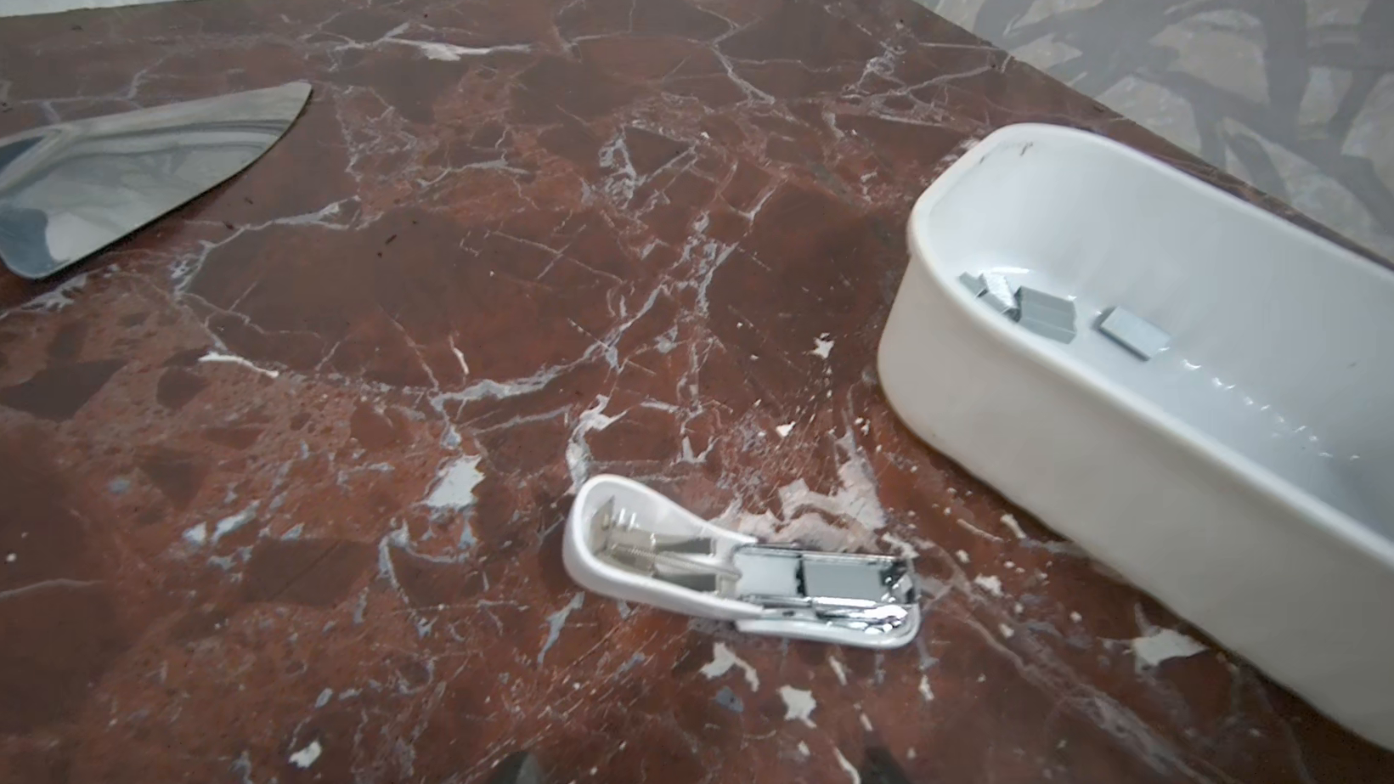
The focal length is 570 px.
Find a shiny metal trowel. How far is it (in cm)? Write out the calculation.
Location: (107, 180)
Edge pixels: (94, 116), (130, 232)
Apparent size = √((130 - 94)² + (232 - 116)²) = 121 px
Physical size ≈ 4.7 cm
Distance from the camera = focal length · physical size / apparent size = 570 · 4.7 / 121 = 22.1 cm
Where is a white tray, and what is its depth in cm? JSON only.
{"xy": [1033, 479], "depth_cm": 19.6}
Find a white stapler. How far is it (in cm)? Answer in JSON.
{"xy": [733, 568], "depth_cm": 16.7}
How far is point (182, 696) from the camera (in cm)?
14.3
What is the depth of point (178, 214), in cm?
23.7
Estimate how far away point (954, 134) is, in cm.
38.8
